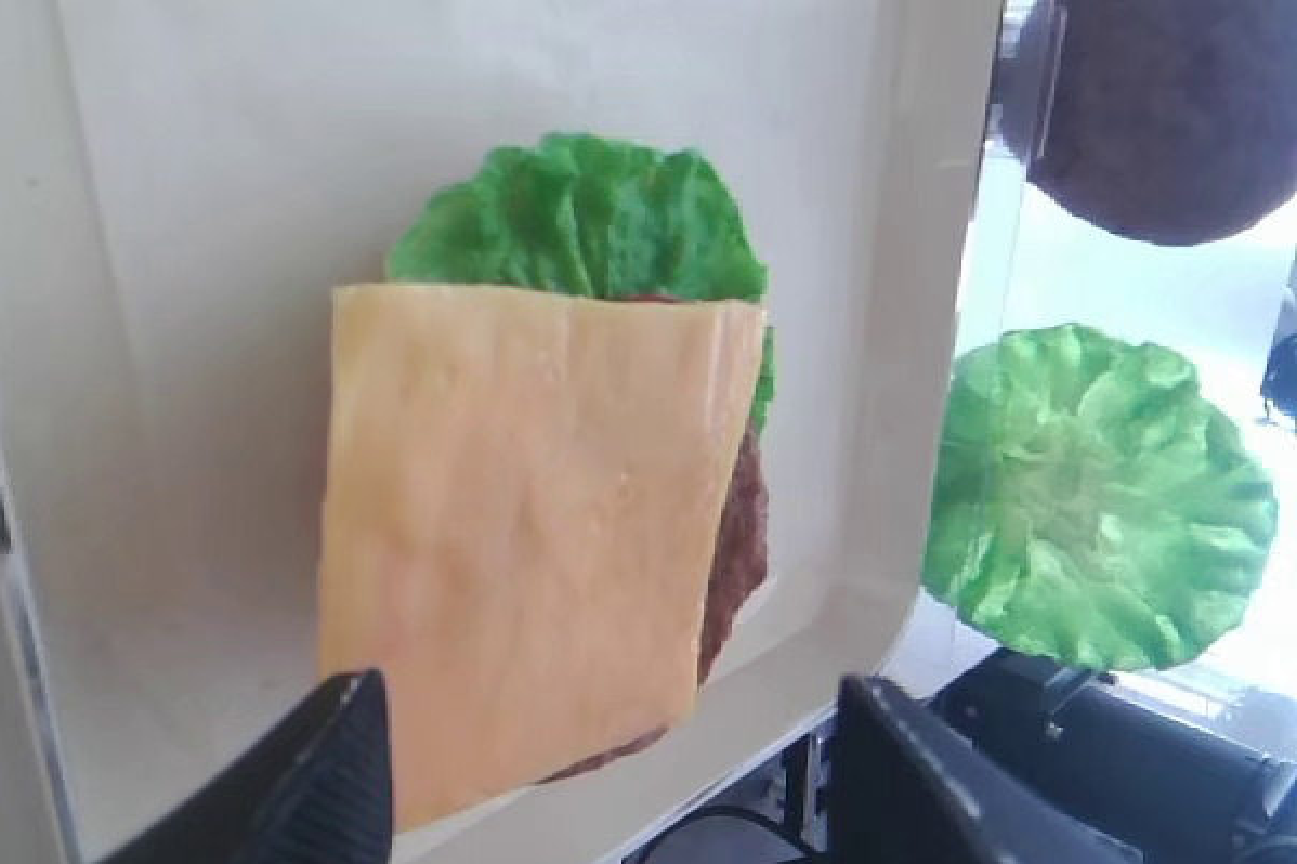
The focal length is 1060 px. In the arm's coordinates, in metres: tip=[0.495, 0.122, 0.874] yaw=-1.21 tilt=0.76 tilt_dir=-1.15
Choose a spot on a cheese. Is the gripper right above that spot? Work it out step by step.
Cheese: pixel (529, 479)
Where the gripper would land: (391, 592)
Error right in the picture ≈ 0.026 m
Error up in the picture ≈ 0.012 m
Picture right, in the arm's axes = (cos(yaw), sin(yaw)) = (cos(-1.21), sin(-1.21)) = (0.353, -0.936)
Picture up, in the arm's axes = (-sin(yaw), cos(yaw)) = (0.936, 0.353)
Move = error right × picture right + error up × picture up = 0.026 × (0.353, -0.936) + 0.012 × (0.936, 0.353) = (0.020, -0.020) m
New position = tip + move = (0.495, 0.122) + (0.020, -0.020) = (0.515, 0.102) m
Length of the move = √(0.020² + (-0.020)²) = 0.028 m
Lined up (within 0.02 m)? 0.028 ≥ 0.02, so no
